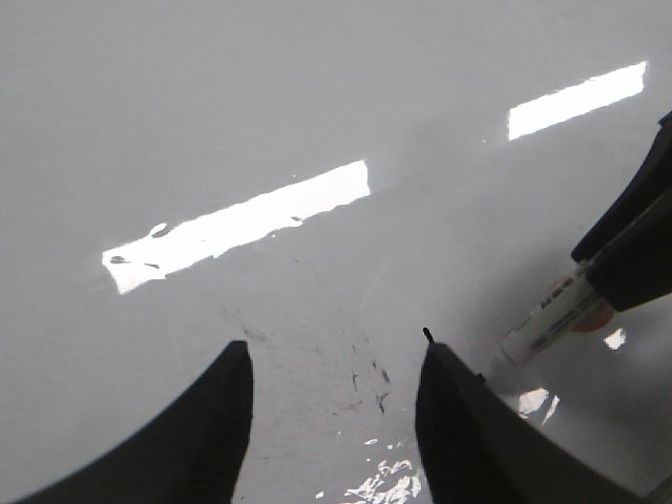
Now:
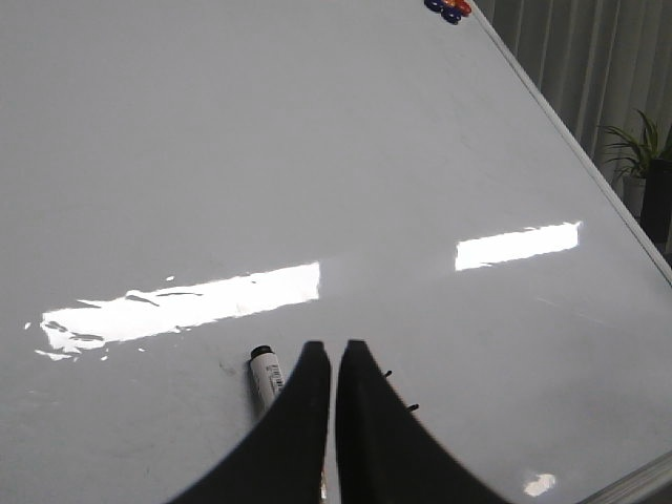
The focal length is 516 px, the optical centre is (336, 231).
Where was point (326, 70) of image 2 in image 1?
out of view
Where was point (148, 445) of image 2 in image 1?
hidden
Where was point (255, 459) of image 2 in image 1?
on the gripper
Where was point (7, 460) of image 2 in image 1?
out of view
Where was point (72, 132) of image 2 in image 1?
out of view
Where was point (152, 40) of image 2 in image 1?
out of view
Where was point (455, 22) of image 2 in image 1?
out of view
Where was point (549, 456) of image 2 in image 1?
out of view
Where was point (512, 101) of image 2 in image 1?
out of view
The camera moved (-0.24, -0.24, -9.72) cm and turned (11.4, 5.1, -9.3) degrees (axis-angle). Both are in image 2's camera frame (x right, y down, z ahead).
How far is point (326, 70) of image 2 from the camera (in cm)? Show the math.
Same point in image 1: out of view, so can't triangulate
Estimated depth ≈ 52.4 cm
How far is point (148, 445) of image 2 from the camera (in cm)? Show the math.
Same point in image 1: hidden, so can't triangulate
Estimated depth ≈ 28.0 cm
